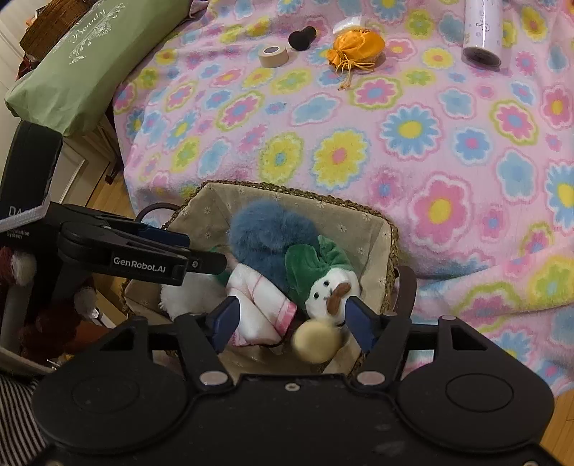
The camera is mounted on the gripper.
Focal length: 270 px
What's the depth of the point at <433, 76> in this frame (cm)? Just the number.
27.4
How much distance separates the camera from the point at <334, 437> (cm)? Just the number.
3.9
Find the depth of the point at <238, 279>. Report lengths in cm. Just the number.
23.1
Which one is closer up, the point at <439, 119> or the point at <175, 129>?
point at <439, 119>
